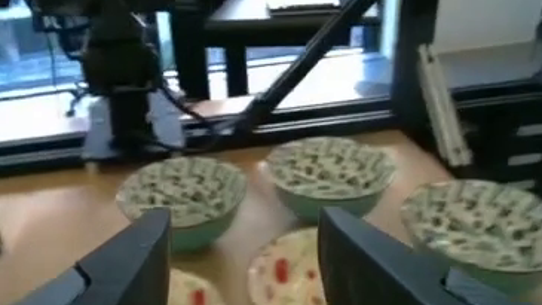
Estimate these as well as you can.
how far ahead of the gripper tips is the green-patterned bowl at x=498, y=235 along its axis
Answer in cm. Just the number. 25.2
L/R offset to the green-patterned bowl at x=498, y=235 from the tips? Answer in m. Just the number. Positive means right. 0.235
